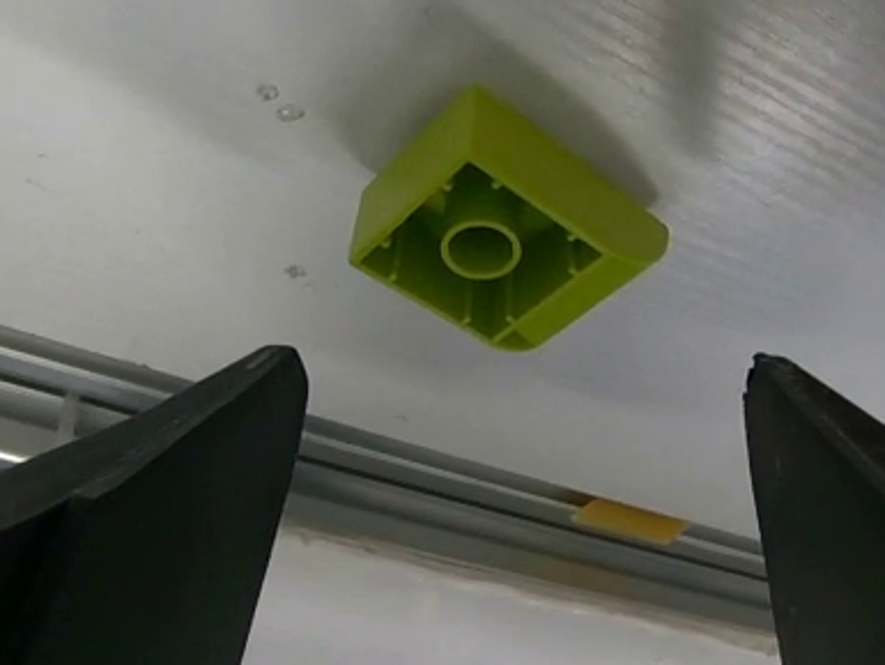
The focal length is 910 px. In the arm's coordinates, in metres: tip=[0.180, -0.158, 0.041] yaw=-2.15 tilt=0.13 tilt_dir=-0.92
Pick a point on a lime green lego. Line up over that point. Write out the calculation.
Lime green lego: pixel (502, 222)
Going straight down, the gripper lands at: (511, 305)
Error right in the image: about -0.001 m
Error up in the image: about 0.020 m
Image right, in the arm's axes = (cos(yaw), sin(yaw)) = (cos(-2.15), sin(-2.15)) = (-0.547, -0.837)
Image up, in the arm's axes = (-sin(yaw), cos(yaw)) = (0.837, -0.547)
Move = error right * image right + error up * image up = -0.001 * (-0.547, -0.837) + 0.020 * (0.837, -0.547) = (0.017, -0.010) m
Target = tip + move = (0.180, -0.158) + (0.017, -0.010) = (0.197, -0.168) m
Length of the move = sqrt(0.017^2 + (-0.010)^2) = 0.01972 m
Already lined up (within 0.02 m)? 0.01972 < 0.02, so yes
